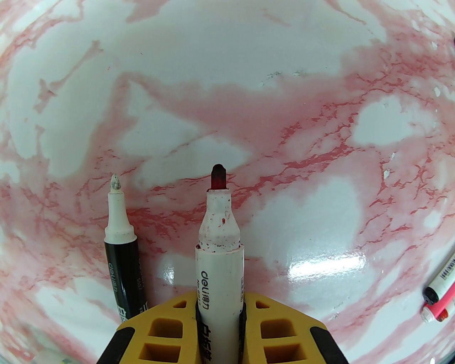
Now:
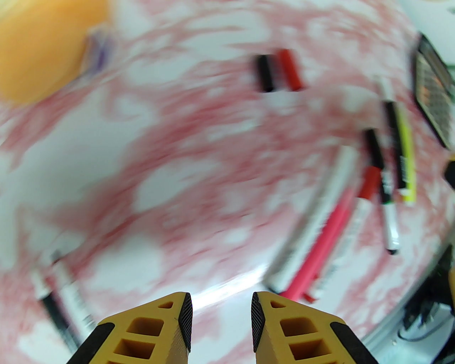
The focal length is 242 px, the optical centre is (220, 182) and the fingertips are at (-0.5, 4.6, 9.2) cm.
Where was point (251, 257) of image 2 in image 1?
[431, 251]
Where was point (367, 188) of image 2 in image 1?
out of view
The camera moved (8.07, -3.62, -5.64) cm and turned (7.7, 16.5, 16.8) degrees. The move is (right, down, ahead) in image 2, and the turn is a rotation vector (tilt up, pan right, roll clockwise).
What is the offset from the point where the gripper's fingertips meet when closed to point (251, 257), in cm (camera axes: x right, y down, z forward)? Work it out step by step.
Same point in image 1: (431, 251)
Lens distortion: too large to triangulate
Depth by eye ≈ 17.8 cm
Right of the camera ≈ 2.3 cm
Down from the camera ≈ 5.7 cm
From the fingertips = (right, down, depth) - fingertips = (2.3, 5.7, 17.8) - (-0.5, 4.6, 9.2) = (2.8, 1.1, 8.6) cm
Between the fingers? no
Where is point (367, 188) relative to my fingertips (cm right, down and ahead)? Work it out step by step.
Same point in image 1: out of view, so can't triangulate
Depth by eye ≈ 19.7 cm
Right of the camera ≈ 14.0 cm
Down from the camera ≈ 0.6 cm
From the fingertips = (right, down, depth) - fingertips = (14.0, 0.6, 19.7) - (-0.5, 4.6, 9.2) = (14.5, -4.0, 10.5) cm
Between the fingers? no
